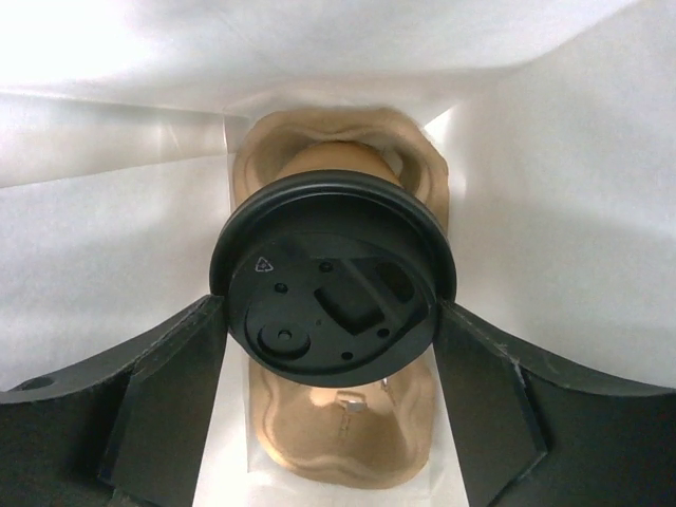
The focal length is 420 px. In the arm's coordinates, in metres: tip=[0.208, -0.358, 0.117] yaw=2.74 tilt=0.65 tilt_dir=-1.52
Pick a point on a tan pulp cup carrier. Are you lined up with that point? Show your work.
Tan pulp cup carrier: pixel (287, 145)
Where the gripper would land if lowered straight down: (329, 306)
Offset right in the image: about -0.051 m
Offset up in the image: about 0.052 m
Image right, in the arm's axes = (cos(yaw), sin(yaw)) = (cos(2.74), sin(2.74)) = (-0.920, 0.391)
Image up, in the arm's axes = (-sin(yaw), cos(yaw)) = (-0.391, -0.920)
Move = offset right * image right + offset up * image up = -0.051 * (-0.920, 0.391) + 0.052 * (-0.391, -0.920) = (0.027, -0.068) m
New position = tip + move = (0.208, -0.358) + (0.027, -0.068) = (0.235, -0.426) m
Distance to move = sqrt(0.027^2 + (-0.068)^2) = 0.073 m
Lined up (within 0.02 m)? 0.073 >= 0.02, so no
